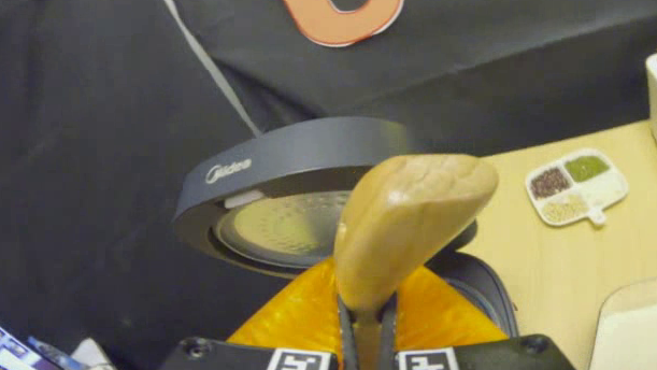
* **closer one (the wooden spoon located at (409,221), pixel (238,114)):** wooden spoon located at (409,221)
* **pixel (380,199) camera depth (cm):** 8.1
* **the wooden spoon located at (409,221) / pixel (238,114) distance (cm):** 92.5
* **distance between pixel (625,281) and pixel (244,161) (cm):** 49.0
* **distance from camera to pixel (625,281) (cm):** 32.1
* **camera-to-pixel (402,47) distance (cm):** 71.1
* **pixel (244,161) distance from viewpoint (cm):** 20.2
